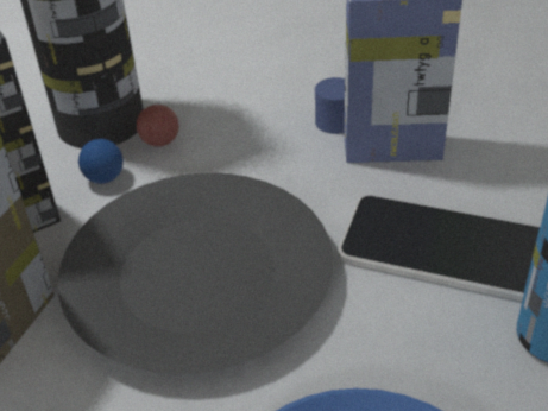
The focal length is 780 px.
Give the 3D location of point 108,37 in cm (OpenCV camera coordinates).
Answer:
(-14.4, -14.7, 67.6)

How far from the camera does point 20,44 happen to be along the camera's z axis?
0.90 metres

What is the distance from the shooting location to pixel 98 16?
0.66 meters

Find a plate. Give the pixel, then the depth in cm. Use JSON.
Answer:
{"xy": [195, 273], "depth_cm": 60.8}

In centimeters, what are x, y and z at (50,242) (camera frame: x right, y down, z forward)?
(-18.6, 3.1, 64.6)

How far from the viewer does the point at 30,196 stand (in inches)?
24.91

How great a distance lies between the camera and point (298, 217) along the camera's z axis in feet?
2.08

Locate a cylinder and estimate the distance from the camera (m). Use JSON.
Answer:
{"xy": [329, 105], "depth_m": 0.719}

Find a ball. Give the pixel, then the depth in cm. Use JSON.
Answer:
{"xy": [157, 125], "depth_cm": 71.0}

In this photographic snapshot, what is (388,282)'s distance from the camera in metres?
0.60

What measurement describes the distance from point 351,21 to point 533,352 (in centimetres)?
27.8

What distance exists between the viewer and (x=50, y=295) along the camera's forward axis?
0.60 m

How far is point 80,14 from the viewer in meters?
0.65

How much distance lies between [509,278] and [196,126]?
1.084ft

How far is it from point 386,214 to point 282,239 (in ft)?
0.29

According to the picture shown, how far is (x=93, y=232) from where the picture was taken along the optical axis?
63.2cm
